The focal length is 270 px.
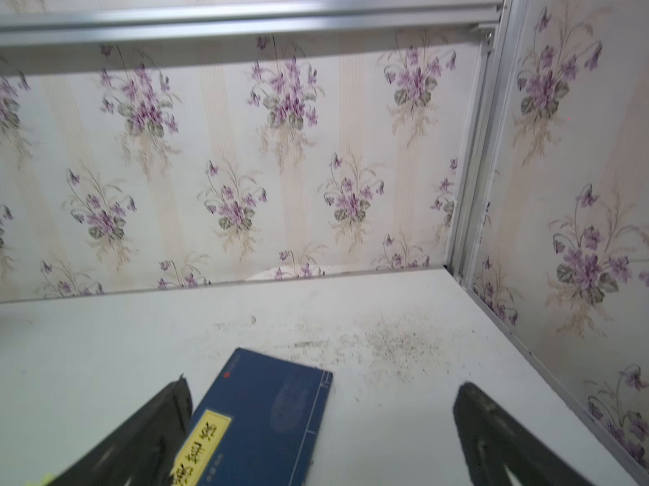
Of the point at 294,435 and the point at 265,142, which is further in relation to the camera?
the point at 265,142

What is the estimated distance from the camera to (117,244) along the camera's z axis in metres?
0.513

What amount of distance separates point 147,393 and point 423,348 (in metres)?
0.349

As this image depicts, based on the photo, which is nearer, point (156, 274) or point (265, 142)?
point (265, 142)

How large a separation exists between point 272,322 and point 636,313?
0.419 metres

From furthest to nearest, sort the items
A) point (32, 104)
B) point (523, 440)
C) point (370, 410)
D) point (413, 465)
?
point (32, 104) → point (370, 410) → point (413, 465) → point (523, 440)

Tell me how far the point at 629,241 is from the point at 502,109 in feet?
0.839

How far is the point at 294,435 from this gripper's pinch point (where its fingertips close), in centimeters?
21.6

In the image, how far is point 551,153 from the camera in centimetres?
37.6

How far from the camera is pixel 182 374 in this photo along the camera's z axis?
0.339 m

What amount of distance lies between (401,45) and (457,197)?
272 millimetres

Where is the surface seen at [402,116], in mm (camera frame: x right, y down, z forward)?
(133, -204, 477)

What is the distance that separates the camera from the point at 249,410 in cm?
28.8

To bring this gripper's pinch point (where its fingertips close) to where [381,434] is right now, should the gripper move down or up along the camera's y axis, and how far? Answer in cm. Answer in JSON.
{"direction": "down", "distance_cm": 12.8}

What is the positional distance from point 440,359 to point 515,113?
36.2 centimetres

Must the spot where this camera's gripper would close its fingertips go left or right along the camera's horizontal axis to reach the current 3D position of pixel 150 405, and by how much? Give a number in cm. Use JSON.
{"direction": "left", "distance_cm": 4.7}

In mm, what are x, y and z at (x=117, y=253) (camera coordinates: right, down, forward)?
(-409, 20, 520)

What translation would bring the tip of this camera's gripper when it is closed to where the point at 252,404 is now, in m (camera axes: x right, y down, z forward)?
(-0.075, 0.114, 0.199)

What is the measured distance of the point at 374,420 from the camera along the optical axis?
287 mm

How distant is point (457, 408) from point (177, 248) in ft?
1.814

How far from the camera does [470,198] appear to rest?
524 millimetres

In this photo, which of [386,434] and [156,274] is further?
[156,274]

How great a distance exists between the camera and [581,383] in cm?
33.9

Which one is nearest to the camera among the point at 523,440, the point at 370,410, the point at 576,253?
the point at 523,440

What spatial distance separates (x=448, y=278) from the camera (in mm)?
524

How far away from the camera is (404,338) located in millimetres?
390

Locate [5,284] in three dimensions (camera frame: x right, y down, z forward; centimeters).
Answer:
(-63.1, 7.7, 51.1)
